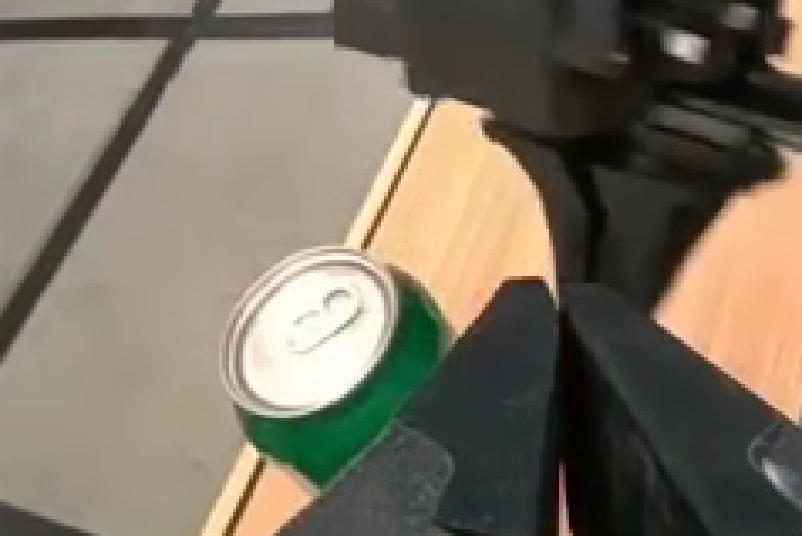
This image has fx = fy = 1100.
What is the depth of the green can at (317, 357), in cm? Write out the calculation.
True span ≈ 6.4 cm
Endpoints: (250, 439), (390, 271)
Span in pixels = √((390 - 250)² + (439 - 271)²) = 219 px
Distance from the camera = focal length · true span / span in pixels = 1100 · 6.4 / 219 = 32.1 cm
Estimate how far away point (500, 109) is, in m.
0.232
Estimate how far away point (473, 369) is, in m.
0.084
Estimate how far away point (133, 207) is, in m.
1.904
